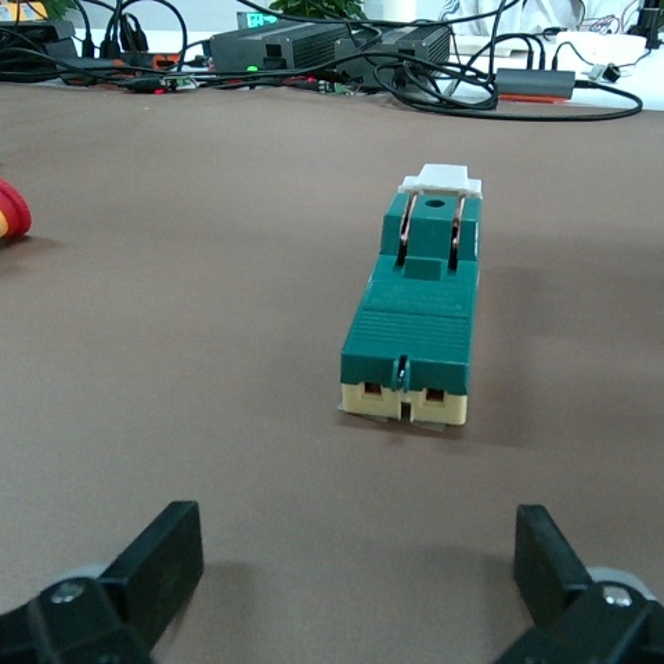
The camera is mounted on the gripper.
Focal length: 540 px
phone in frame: no
switch pixel: (412, 310)
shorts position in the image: can't see any shorts
